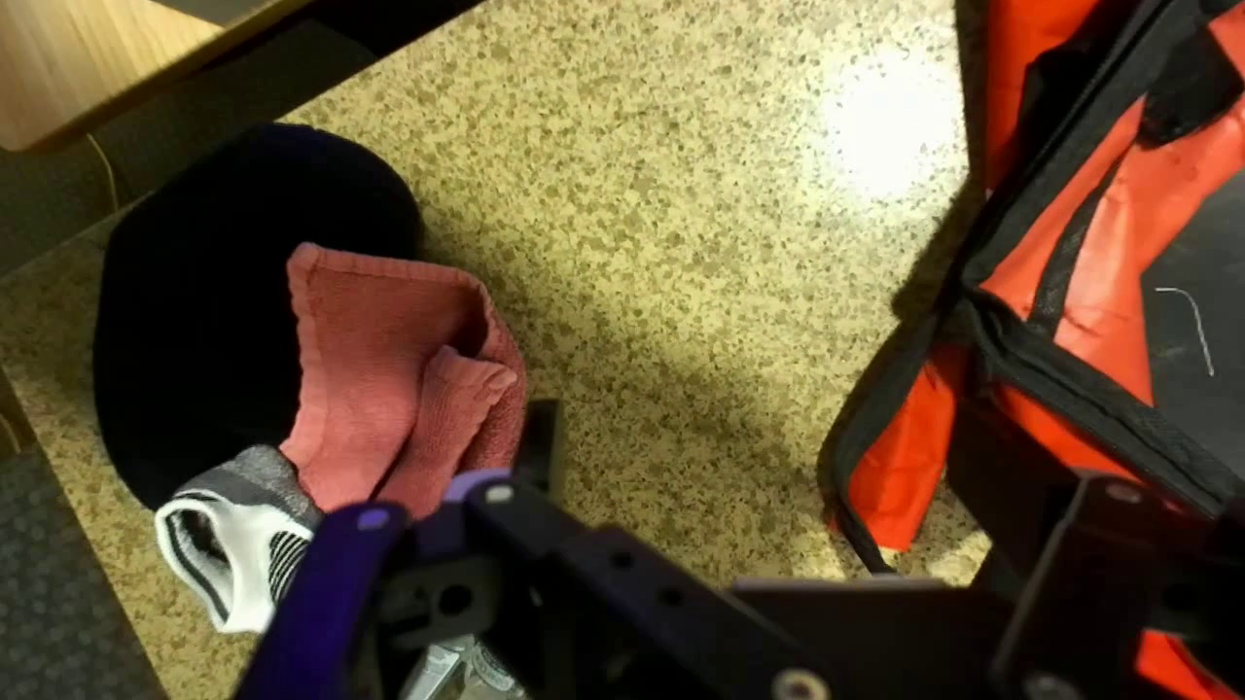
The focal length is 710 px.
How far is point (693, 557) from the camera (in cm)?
37.5
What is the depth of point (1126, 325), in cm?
28.7
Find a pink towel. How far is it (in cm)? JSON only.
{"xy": [412, 395], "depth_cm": 33.8}
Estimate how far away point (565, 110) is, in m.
0.355
